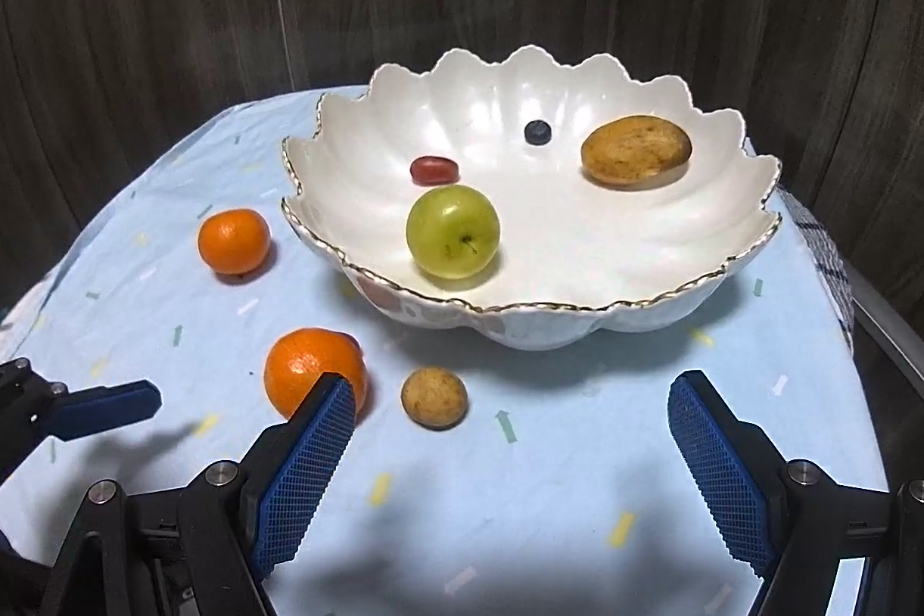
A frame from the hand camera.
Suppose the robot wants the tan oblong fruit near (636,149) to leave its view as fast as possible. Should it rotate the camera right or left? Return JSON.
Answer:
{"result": "left"}
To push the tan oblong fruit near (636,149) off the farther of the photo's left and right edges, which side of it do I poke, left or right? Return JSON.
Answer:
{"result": "right"}
